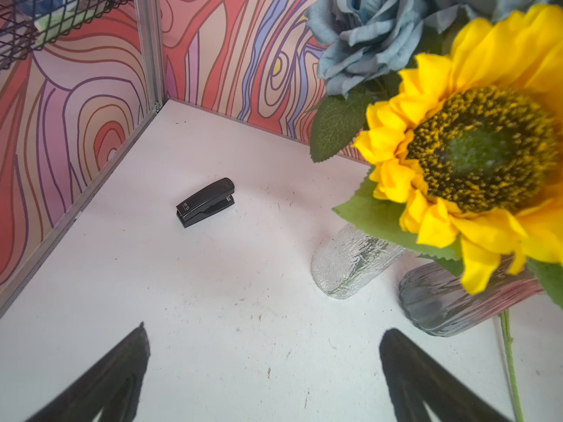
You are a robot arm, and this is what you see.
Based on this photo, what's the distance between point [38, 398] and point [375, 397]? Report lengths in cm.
Approximately 39.7 cm.

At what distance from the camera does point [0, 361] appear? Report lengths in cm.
23.4 cm, roughly.

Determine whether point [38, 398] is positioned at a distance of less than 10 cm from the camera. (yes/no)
no

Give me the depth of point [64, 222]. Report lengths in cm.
I'd say 35.8 cm.

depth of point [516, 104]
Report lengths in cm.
I'd estimate 9.7 cm.

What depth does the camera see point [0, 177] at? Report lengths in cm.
The depth is 25.8 cm.

